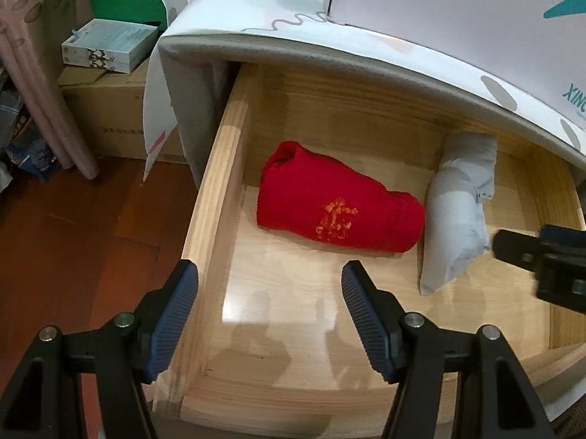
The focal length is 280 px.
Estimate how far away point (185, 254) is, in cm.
13.5
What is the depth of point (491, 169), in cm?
21.2
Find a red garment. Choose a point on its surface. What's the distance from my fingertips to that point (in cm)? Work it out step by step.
Where the fingertips would meet: at (268, 260), depth ≈ 13.1 cm
Red garment: at (310, 195), depth ≈ 18.0 cm
Forward = object depth - fingertip depth = 18.0 - 13.1 = 4.9 cm
Right of the fingertips ≈ 2.7 cm
Down from the fingertips ≈ -2.9 cm
Total distance = sqrt(forward^2 + right^2 + down^2) = sqrt(4.9^2 + 2.7^2 + (-2.9)^2) = 6.3 cm
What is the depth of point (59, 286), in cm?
44.6
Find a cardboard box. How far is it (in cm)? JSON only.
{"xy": [104, 103], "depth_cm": 43.9}
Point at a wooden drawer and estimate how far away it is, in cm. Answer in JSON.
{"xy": [269, 358], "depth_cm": 17.2}
